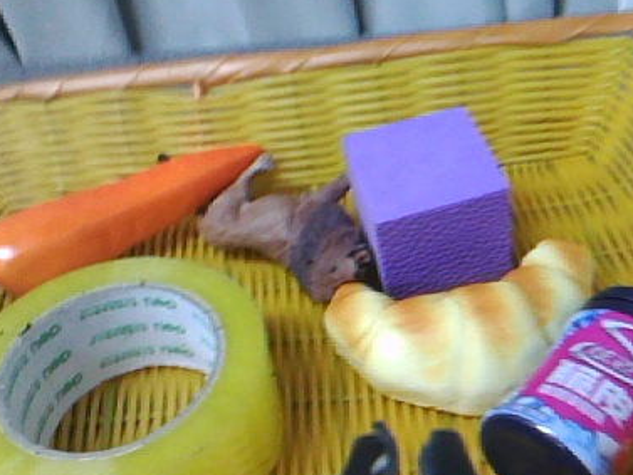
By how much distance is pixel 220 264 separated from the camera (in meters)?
0.41

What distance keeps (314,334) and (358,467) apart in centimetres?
26.6

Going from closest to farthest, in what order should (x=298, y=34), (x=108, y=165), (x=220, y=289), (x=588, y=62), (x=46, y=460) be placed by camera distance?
(x=46, y=460), (x=220, y=289), (x=588, y=62), (x=108, y=165), (x=298, y=34)

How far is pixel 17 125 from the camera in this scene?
1.456 ft

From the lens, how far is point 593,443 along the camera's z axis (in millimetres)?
246

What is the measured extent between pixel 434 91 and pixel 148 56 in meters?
0.26

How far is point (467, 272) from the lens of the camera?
0.35 m

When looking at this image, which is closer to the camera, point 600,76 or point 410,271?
point 410,271

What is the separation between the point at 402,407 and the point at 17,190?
0.25m

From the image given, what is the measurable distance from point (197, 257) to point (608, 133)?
0.715 feet

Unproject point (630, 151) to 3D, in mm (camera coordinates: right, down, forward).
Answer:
(155, -43, 396)

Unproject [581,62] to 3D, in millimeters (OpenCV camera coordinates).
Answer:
(135, -89, 412)

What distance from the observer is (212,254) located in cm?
41.3

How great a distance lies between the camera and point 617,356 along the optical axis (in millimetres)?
267

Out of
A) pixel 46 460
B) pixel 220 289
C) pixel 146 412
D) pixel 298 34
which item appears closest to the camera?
pixel 46 460

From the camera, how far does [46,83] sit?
441 millimetres

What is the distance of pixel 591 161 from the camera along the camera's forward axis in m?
0.42

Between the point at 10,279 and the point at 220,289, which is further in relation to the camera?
the point at 10,279

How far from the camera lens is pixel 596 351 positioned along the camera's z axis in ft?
0.89

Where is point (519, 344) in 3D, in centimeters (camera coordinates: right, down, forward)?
(7.5, 4.0, 29.6)

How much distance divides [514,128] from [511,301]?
5.88 inches

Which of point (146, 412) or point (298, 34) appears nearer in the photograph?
point (146, 412)

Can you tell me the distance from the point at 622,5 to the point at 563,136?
8.07 inches
